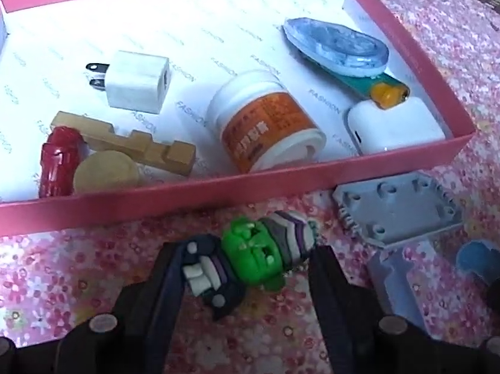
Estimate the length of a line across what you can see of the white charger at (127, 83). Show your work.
Real size ≈ 3.1 cm
Endpoints: (123, 109), (132, 51)
Apparent size = √((132 − 123)² + (109 − 51)²) = 59 px
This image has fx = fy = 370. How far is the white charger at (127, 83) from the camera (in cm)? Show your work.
Depth = focal length × real size ÷ apparent size = 370 × 3.1 ÷ 59 = 19.4 cm
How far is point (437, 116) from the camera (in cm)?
20.8
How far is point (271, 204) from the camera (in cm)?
17.2
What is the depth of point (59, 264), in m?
0.142
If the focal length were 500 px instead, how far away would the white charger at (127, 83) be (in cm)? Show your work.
Depth = focal length × real size ÷ apparent size = 500 × 3.1 ÷ 59 = 26.3 cm
